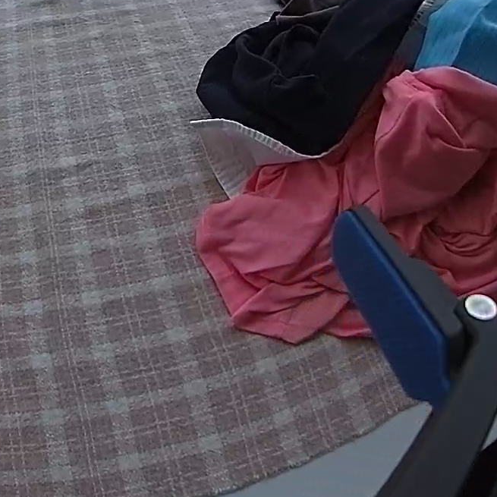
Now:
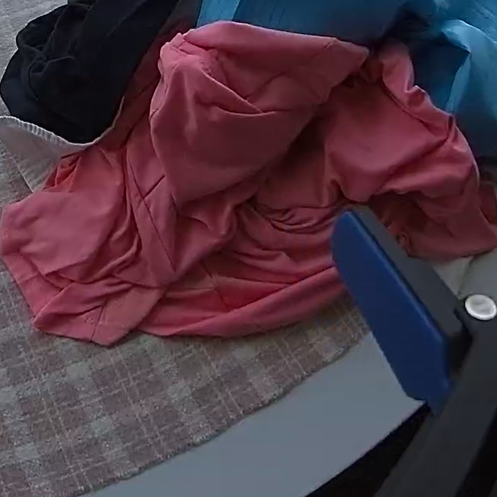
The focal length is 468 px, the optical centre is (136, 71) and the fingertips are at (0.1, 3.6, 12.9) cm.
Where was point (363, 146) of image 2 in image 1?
out of view
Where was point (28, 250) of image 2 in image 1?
[228, 249]
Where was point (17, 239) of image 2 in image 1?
[218, 238]
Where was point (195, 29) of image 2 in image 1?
[422, 69]
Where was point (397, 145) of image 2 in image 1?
out of view
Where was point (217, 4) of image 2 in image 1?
[437, 50]
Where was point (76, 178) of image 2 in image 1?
[282, 186]
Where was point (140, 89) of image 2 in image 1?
[361, 113]
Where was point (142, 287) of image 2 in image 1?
[333, 292]
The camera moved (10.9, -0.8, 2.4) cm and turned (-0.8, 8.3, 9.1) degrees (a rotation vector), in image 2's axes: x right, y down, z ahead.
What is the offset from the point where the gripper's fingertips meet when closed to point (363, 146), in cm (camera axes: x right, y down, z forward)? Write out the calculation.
Match in image 1: out of view, so can't triangulate
Depth by eye ≈ 24.9 cm
Right of the camera ≈ 13.3 cm
Down from the camera ≈ 4.4 cm
Offset = (right, down, depth) - fingertips = (13.3, 4.4, 24.9) - (0.1, 3.6, 12.9) = (13.2, 0.8, 12.0) cm
Would closing now pinch that exact spot? no
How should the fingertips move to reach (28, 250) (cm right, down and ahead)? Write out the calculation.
Match in image 1: (228, 249)
Lens distortion: too large to triangulate
Depth by eye ≈ 28.6 cm
Right of the camera ≈ -7.1 cm
Down from the camera ≈ 11.7 cm
Offset = (right, down, depth) - fingertips = (-7.1, 11.7, 28.6) - (0.1, 3.6, 12.9) = (-7.2, 8.1, 15.7) cm
Would closing now pinch that exact spot? no
